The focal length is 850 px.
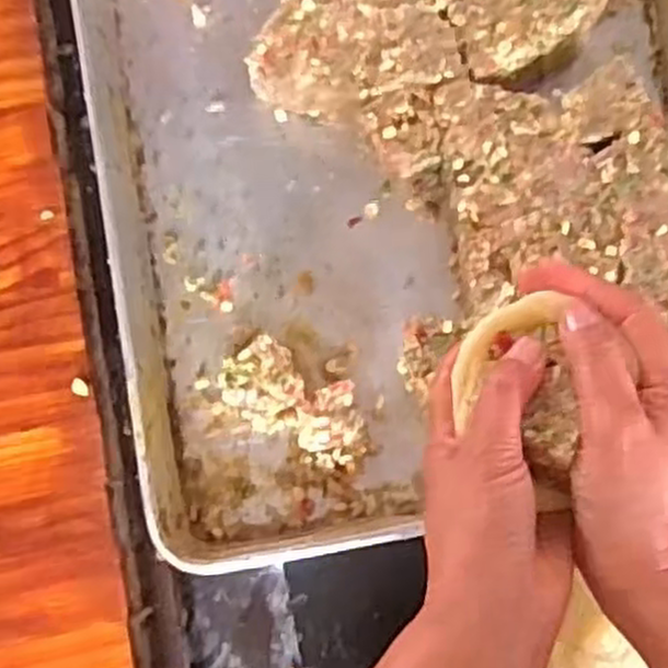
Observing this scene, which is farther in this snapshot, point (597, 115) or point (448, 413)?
point (597, 115)

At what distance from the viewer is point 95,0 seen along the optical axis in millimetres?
620

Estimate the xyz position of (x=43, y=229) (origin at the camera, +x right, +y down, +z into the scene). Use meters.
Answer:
(-0.184, -0.067, 0.589)

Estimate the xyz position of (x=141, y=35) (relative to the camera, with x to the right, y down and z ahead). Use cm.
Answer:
(-12.9, -20.7, 62.3)

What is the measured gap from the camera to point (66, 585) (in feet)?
1.808

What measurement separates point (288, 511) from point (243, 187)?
224 millimetres

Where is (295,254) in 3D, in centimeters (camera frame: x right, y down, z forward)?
(-2.3, -5.4, 59.5)

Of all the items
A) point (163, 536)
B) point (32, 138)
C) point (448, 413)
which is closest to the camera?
point (448, 413)

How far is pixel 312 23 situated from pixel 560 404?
331 mm

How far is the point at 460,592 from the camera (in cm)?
32.3

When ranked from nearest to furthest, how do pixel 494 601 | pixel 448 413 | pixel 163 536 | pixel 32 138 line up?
pixel 494 601
pixel 448 413
pixel 163 536
pixel 32 138

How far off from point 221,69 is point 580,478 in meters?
0.413

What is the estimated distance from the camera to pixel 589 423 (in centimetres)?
33.2

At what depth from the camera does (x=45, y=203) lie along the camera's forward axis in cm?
58.8

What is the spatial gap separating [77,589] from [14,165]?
0.913ft

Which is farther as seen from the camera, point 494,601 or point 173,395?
point 173,395

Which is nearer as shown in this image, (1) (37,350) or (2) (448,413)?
(2) (448,413)

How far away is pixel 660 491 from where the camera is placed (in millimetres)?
327

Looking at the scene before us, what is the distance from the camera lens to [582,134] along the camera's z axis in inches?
20.92

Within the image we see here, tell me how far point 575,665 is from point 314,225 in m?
0.338

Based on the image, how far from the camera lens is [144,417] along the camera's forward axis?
542 mm

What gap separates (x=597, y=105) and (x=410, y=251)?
0.158 m

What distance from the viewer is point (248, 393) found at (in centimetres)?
55.7
